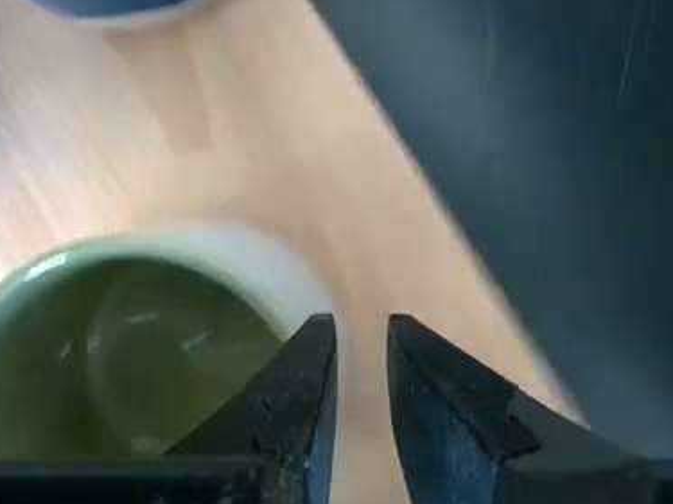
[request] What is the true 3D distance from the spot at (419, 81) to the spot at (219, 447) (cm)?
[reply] 22.5 cm.
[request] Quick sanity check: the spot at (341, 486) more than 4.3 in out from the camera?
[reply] Yes.
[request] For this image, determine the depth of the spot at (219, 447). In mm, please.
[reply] 60 mm.
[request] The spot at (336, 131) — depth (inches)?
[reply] 8.5 in.
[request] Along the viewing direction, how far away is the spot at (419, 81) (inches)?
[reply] 10.2 in.
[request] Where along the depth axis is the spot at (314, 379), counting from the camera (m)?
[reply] 0.078 m.
